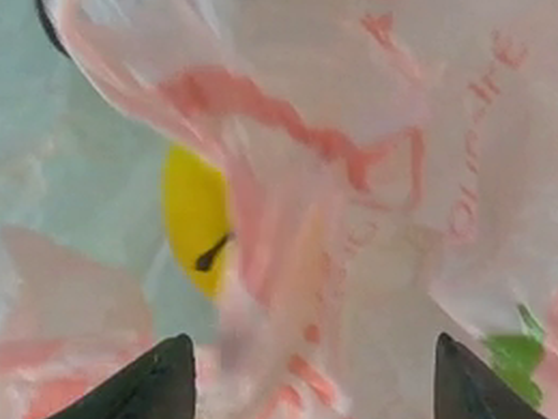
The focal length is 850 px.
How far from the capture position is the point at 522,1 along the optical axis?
17.8 centimetres

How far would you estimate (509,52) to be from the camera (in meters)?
0.181

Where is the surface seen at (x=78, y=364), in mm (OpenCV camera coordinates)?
(-49, 38, 211)

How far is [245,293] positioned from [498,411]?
78 millimetres

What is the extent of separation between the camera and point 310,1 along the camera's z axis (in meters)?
0.193

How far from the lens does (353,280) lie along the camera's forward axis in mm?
180

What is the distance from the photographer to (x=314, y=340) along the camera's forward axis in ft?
0.572

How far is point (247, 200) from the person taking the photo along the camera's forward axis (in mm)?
179

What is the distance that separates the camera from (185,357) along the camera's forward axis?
14.1cm

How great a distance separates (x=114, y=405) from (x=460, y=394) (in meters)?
0.047

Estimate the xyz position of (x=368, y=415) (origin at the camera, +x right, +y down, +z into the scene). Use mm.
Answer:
(19, 45, 180)

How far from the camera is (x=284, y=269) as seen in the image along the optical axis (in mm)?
175

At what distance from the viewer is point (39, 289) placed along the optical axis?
223 mm

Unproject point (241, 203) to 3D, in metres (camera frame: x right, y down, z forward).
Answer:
(-0.008, -0.001, 0.179)
